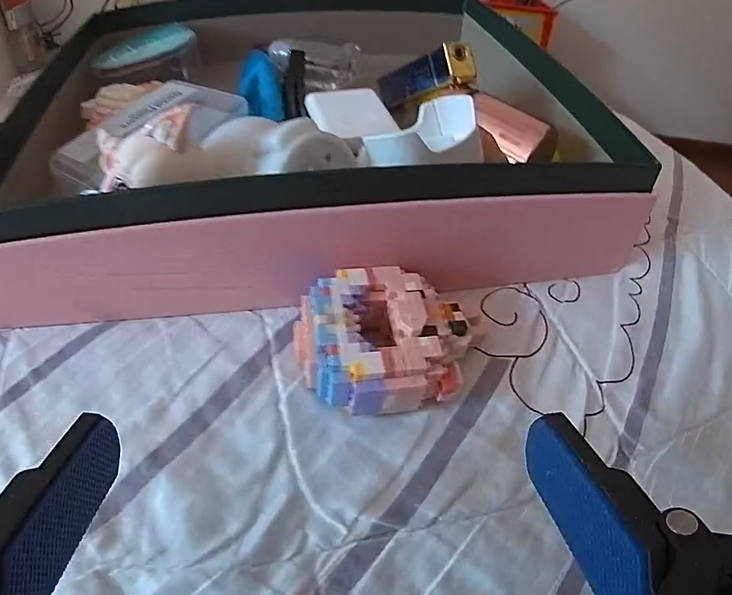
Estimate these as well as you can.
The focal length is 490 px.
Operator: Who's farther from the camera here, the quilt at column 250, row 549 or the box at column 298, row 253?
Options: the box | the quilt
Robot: the box
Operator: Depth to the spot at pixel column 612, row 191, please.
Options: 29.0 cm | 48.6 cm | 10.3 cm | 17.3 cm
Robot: 17.3 cm
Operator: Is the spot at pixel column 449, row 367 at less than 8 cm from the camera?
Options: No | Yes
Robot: No
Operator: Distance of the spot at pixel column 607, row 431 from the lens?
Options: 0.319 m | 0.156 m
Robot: 0.156 m
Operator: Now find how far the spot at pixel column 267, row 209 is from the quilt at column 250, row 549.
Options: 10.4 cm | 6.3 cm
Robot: 10.4 cm
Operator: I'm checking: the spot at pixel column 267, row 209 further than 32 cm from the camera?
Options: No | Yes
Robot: No
